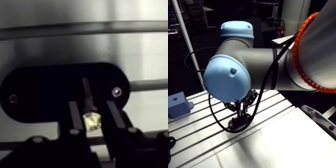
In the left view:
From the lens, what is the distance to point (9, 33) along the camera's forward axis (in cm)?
20.7

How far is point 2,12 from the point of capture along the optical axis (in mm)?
197

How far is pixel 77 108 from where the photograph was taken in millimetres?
167

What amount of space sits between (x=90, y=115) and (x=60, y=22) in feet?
0.244

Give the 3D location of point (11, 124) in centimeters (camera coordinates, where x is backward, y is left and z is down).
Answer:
(-23.0, 6.1, 3.4)

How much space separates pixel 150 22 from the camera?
22.0 cm

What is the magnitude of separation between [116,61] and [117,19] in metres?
0.034

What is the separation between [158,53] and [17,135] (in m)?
0.138

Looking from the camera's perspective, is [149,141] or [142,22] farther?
[142,22]

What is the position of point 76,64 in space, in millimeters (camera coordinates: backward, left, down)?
(-217, 6, -15)

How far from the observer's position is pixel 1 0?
7.63 inches

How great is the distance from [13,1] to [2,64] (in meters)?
0.050

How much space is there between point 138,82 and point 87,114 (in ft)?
0.239

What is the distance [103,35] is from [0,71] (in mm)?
86

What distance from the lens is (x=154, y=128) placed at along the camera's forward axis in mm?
249

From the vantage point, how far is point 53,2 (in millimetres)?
200

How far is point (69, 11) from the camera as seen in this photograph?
20.4 centimetres

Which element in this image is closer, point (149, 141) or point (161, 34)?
point (149, 141)

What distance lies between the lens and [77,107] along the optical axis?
16.7cm

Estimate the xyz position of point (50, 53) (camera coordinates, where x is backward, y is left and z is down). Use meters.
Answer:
(-0.214, 0.026, -0.024)

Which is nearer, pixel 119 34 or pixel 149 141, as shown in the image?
pixel 149 141
